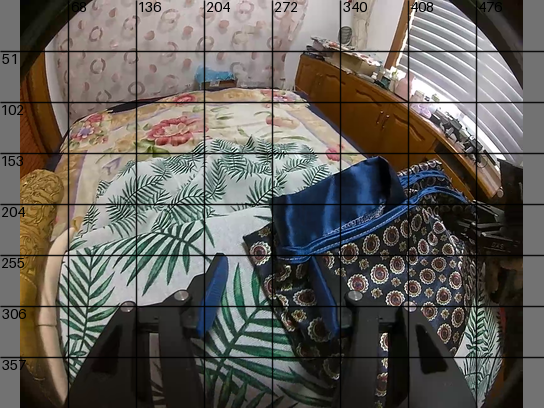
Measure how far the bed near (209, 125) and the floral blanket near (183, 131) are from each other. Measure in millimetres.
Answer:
110 mm.
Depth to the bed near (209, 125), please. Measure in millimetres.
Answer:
714 mm.
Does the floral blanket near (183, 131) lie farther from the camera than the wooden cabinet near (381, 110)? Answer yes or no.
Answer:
No.
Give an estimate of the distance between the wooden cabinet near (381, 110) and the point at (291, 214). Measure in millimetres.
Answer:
1336 mm.
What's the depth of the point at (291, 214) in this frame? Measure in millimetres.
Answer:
122 mm.
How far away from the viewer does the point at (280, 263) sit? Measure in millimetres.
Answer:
115 mm.
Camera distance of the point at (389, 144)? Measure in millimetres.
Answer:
1058 mm.
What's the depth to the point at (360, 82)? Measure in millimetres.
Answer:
1080 mm.
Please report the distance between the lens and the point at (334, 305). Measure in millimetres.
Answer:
72 mm.
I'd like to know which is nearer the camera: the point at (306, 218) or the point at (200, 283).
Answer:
The point at (200, 283).
